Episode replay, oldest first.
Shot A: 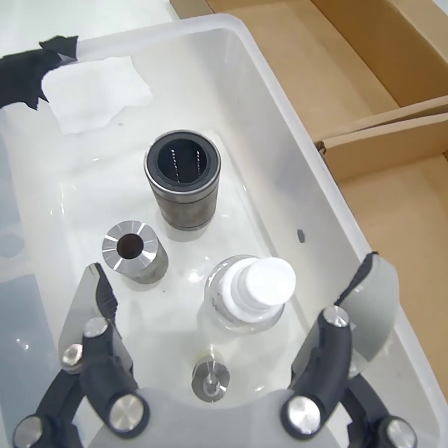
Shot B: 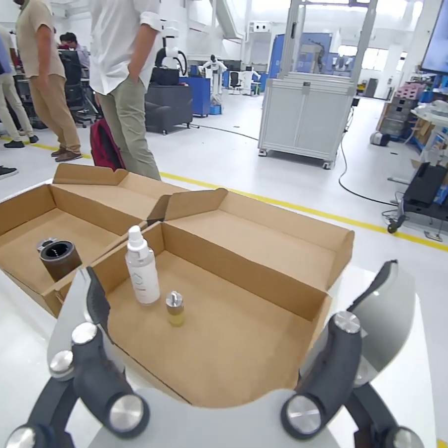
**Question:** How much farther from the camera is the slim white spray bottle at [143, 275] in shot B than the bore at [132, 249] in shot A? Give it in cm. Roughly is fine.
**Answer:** 17

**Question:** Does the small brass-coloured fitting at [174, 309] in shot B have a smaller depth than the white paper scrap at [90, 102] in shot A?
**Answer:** No.

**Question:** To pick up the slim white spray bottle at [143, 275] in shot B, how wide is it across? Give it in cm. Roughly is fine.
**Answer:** 4

